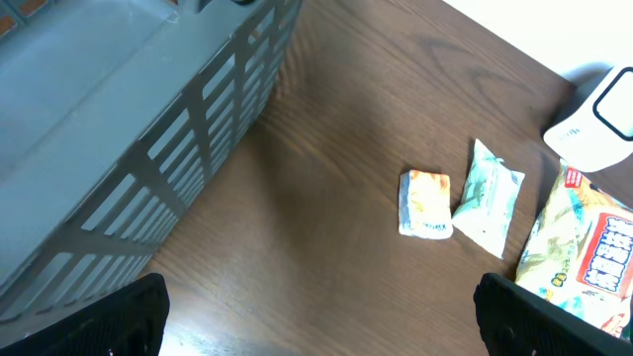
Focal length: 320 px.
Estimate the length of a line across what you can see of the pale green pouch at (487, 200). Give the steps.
Real span ≈ 11.0 cm
Opposite edges: (476, 242), (500, 159)
Apparent span = sqrt((500 - 476)^2 + (242 - 159)^2) = 86 px
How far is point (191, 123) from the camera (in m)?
0.15
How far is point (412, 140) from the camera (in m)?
0.41
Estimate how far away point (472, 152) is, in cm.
42.9
